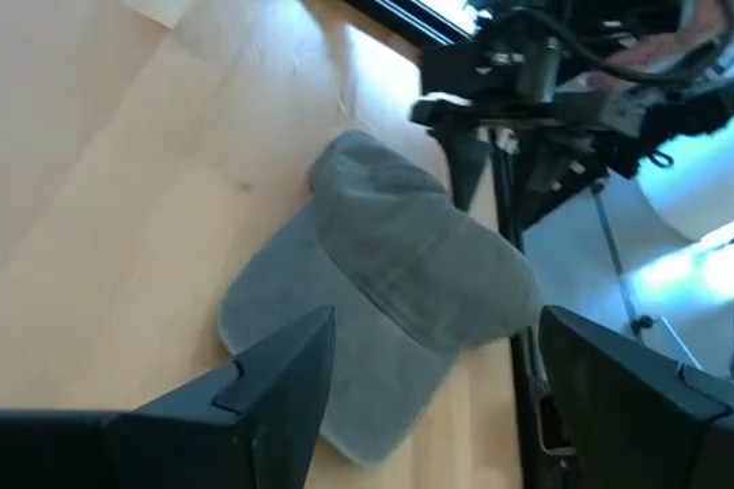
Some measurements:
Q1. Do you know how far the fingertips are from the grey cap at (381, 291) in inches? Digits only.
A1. 5.6

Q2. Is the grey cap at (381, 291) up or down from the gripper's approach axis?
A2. down

